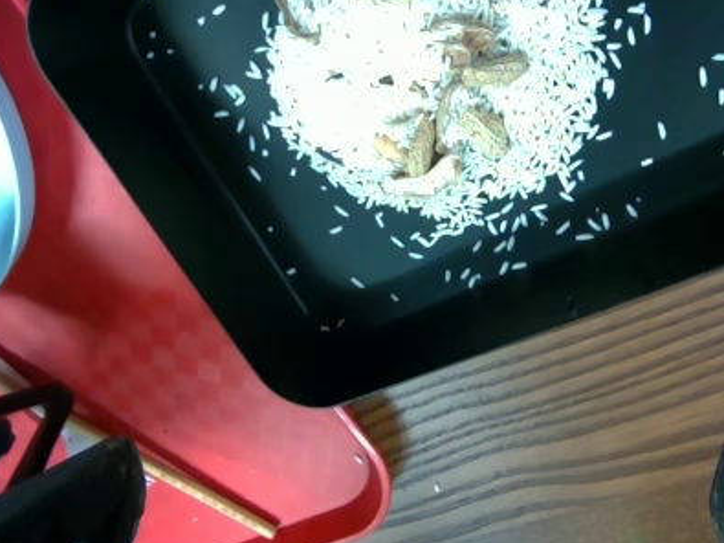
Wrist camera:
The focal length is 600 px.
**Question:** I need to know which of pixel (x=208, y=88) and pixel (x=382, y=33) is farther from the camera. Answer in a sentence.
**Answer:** Between pixel (x=208, y=88) and pixel (x=382, y=33), the greater distance from the camera belongs to pixel (x=208, y=88).

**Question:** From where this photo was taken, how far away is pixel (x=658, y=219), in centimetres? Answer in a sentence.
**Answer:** The camera depth at pixel (x=658, y=219) is 21.6 cm.

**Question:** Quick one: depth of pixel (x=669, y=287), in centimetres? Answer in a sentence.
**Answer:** Pixel (x=669, y=287) is at a depth of 19.2 cm.

